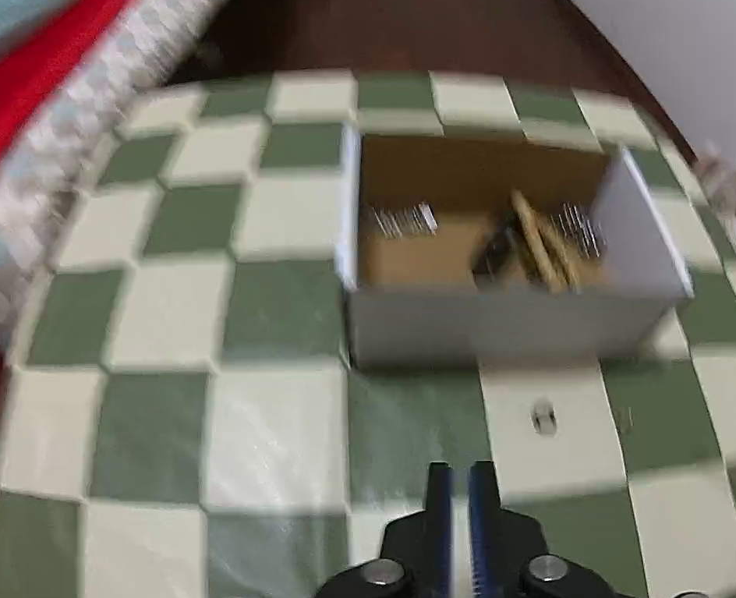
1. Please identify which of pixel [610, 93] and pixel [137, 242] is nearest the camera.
pixel [137, 242]
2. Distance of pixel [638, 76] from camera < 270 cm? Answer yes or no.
yes
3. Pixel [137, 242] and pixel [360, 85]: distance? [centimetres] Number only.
25.4
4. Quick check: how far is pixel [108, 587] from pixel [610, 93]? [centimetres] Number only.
171.3
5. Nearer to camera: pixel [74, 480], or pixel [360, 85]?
pixel [74, 480]
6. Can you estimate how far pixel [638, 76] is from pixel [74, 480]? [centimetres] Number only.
170.7
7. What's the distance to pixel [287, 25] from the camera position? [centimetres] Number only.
153.5
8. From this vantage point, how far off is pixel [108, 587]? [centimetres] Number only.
18.9
